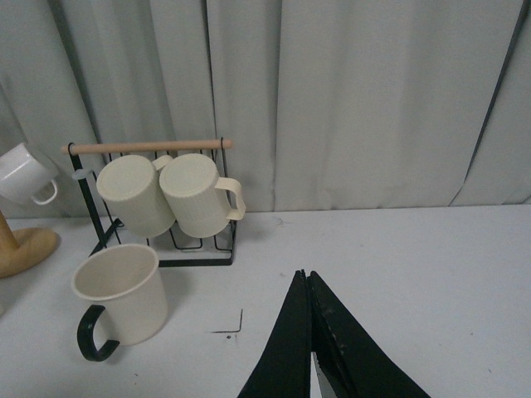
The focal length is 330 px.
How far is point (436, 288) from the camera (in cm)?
46.5
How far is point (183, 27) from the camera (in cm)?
43.5
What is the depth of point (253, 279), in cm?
48.7
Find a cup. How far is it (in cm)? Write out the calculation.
Position in the image: (119, 279)
Endpoints: (107, 249), (127, 345)
Span in pixels = sqrt((127 - 107)^2 + (345 - 249)^2) = 98 px
Physical span: about 11.7 cm
Depth = focal length * physical span / span in pixels = 330 * 11.7 / 98 = 39.4 cm
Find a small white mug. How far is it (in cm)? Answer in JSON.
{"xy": [194, 188], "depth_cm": 41.1}
